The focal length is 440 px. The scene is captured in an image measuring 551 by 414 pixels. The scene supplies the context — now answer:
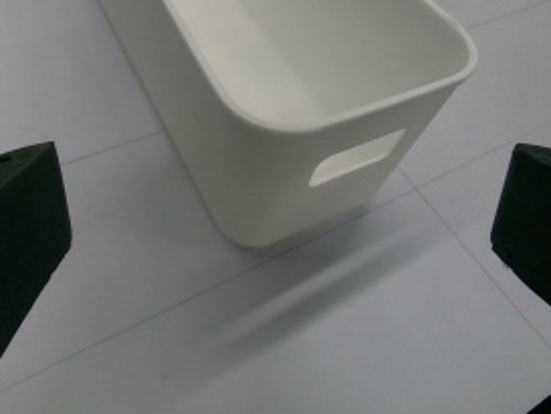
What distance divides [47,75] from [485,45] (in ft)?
0.963

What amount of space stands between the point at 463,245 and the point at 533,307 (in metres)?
0.041

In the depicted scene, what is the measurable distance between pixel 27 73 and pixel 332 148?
0.201m

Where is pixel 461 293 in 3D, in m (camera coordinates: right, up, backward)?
(0.087, -0.041, -0.212)

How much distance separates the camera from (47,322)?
17.5 cm

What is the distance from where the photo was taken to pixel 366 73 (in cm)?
21.0

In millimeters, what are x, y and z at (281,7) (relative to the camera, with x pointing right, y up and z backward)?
(3, 117, -253)

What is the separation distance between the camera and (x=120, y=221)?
0.670ft

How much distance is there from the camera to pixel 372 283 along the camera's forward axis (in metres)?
0.207

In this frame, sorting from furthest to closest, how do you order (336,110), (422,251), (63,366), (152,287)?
1. (336,110)
2. (422,251)
3. (152,287)
4. (63,366)

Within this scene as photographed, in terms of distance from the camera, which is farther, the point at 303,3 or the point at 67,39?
the point at 67,39

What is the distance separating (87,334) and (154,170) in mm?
86

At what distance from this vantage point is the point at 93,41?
10.42 inches

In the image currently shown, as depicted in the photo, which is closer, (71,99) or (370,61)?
(370,61)

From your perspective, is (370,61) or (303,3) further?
(303,3)

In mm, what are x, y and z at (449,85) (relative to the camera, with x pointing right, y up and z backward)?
(56, 39, -143)

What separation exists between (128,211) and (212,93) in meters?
0.099

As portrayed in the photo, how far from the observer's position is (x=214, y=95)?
0.128m

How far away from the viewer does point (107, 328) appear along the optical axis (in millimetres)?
178

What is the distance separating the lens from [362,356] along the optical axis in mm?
189

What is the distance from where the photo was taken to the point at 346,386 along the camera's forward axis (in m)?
0.181

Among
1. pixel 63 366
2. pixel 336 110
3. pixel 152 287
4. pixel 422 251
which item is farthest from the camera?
pixel 336 110

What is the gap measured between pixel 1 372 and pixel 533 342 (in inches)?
8.90
